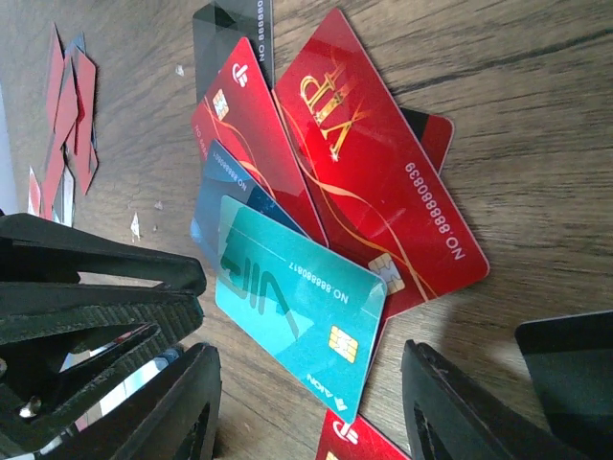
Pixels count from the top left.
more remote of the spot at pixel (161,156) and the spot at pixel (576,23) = the spot at pixel (161,156)
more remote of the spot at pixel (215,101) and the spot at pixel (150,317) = the spot at pixel (215,101)
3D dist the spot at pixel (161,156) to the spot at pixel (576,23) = 18.6 cm
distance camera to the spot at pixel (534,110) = 7.7 cm
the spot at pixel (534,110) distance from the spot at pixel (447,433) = 6.7 cm
